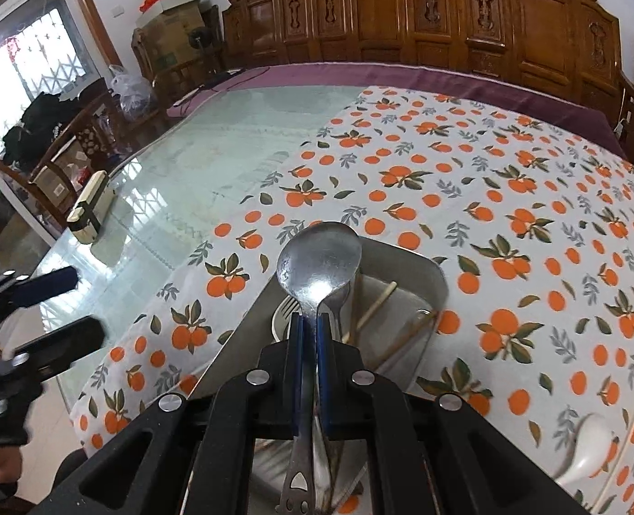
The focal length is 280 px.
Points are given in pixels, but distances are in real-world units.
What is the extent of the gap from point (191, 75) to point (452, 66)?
143.2cm

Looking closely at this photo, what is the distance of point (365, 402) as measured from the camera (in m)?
0.074

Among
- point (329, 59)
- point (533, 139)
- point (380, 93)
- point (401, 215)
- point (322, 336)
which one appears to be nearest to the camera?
point (322, 336)

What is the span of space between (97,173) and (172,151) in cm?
19.1

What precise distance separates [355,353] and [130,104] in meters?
1.889

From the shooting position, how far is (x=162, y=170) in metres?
0.521

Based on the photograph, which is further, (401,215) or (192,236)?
(192,236)

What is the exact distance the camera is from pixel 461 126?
14.85 inches

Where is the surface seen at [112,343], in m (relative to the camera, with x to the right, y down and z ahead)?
(-0.256, 0.110, 0.272)

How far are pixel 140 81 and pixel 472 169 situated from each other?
1911 millimetres

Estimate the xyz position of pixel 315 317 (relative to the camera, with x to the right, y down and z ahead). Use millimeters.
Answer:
(-1, 27, 122)

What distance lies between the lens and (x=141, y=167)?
565mm

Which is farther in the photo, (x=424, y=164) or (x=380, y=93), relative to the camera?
(x=380, y=93)

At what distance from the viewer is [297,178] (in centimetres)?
36.9

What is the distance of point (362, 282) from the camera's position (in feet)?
0.812

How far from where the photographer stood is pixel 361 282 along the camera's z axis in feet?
0.812

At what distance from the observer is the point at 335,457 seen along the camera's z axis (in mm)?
166

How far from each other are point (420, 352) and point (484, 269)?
103mm

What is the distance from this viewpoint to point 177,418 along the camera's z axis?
0.197ft

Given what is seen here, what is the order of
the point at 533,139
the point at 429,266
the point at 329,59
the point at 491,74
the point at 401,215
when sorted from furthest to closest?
1. the point at 329,59
2. the point at 491,74
3. the point at 533,139
4. the point at 401,215
5. the point at 429,266

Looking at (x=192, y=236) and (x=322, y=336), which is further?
(x=192, y=236)

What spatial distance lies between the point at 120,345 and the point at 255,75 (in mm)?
1428

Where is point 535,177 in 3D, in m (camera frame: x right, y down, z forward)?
(0.295, -0.105, 0.281)
